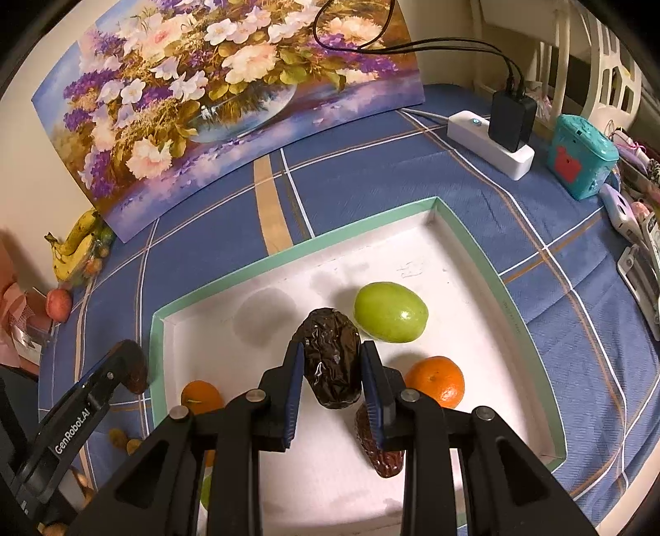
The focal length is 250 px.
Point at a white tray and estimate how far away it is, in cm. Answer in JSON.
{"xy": [232, 328], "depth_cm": 21.2}
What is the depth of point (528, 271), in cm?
16.7
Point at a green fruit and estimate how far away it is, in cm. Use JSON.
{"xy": [390, 311], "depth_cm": 15.1}
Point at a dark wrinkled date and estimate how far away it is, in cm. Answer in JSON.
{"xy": [388, 464], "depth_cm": 11.9}
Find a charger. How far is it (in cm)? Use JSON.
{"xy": [512, 112], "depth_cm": 15.9}
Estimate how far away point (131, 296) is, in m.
0.275
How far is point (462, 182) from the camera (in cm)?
22.4
